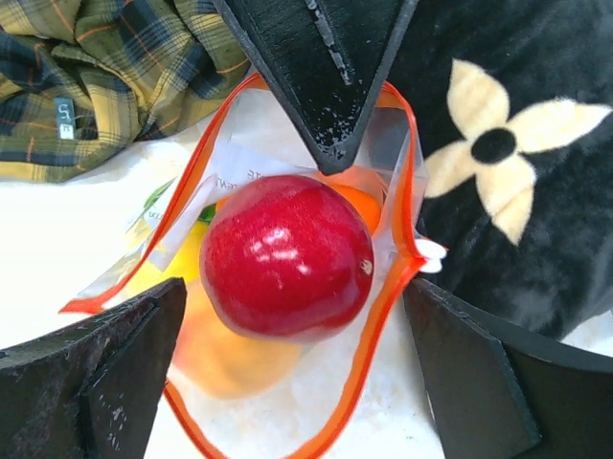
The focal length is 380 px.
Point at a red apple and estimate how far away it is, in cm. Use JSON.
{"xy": [285, 251], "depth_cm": 13.8}
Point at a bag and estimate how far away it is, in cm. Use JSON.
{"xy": [214, 418], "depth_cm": 32.3}
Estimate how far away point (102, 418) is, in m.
0.086
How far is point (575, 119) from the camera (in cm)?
29.4
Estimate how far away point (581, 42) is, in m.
0.297
